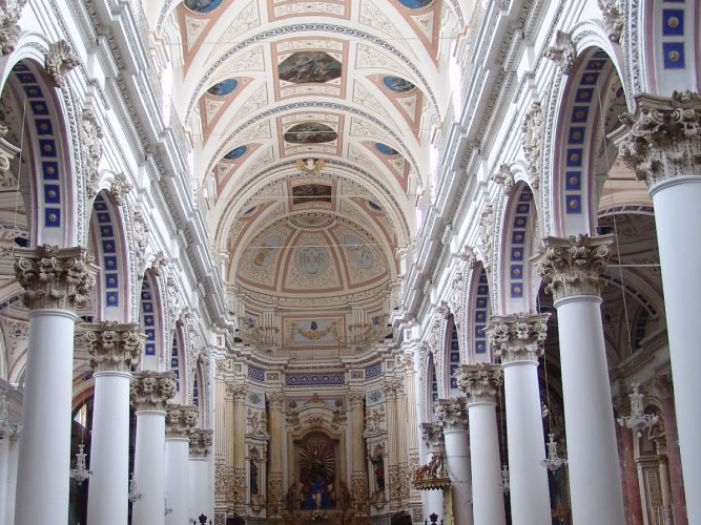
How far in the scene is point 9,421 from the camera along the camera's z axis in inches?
1175

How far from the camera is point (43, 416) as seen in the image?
1292cm

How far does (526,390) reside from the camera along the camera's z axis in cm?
1733

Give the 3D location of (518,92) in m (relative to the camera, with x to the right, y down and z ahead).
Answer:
(2.66, -2.69, 16.47)

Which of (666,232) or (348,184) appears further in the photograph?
(348,184)

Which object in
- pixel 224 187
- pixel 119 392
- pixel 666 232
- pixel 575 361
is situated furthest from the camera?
pixel 224 187

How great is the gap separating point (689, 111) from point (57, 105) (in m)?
7.80

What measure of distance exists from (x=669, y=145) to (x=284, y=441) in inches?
1255

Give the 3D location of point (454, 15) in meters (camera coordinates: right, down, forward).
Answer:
(2.31, -5.52, 23.08)

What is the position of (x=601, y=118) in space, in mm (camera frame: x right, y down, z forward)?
(3488, -2009, 14460)

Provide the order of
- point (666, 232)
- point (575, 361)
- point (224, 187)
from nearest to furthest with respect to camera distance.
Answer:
1. point (666, 232)
2. point (575, 361)
3. point (224, 187)

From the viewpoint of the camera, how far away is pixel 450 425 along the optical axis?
25.7 m

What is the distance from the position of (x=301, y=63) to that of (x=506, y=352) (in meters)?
13.5

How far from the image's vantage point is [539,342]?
57.6ft

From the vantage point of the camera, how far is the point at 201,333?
99.8ft

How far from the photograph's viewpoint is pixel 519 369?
57.3 feet

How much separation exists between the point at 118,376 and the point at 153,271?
4056mm

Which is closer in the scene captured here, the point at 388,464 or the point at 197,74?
the point at 197,74

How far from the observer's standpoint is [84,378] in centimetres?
3635

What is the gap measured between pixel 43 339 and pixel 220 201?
67.8ft

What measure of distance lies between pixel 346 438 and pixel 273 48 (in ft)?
59.9

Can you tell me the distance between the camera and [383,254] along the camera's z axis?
40653 mm

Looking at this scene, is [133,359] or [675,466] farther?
[675,466]
